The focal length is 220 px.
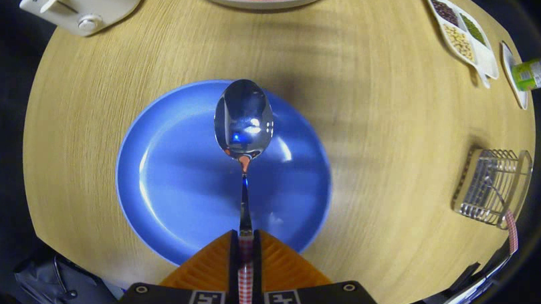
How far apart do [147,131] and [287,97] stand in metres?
0.144

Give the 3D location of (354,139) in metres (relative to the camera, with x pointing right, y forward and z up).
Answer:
(0.085, 0.210, 0.013)

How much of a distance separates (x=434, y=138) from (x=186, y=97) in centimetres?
27.7

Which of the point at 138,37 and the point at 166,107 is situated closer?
the point at 166,107

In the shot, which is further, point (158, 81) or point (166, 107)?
point (158, 81)

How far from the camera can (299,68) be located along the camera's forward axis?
20.9cm

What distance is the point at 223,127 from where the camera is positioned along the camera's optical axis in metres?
0.139

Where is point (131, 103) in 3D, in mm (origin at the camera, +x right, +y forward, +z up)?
(-163, 216, 66)

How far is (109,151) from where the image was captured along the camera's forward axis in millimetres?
221

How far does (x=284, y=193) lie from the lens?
20.5 centimetres

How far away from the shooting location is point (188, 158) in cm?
20.8

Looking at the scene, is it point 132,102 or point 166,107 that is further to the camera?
point 132,102

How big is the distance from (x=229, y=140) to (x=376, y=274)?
26.3cm

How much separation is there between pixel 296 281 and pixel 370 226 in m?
0.168

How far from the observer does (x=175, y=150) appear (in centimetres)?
20.6

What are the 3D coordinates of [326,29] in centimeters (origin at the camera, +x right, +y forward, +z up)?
(6.7, 20.6, 15.7)

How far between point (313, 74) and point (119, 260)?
0.383 m

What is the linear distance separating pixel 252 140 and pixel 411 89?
0.660 feet

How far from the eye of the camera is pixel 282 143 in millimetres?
202

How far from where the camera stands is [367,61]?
206 millimetres

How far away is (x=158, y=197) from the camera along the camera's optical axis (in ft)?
0.691
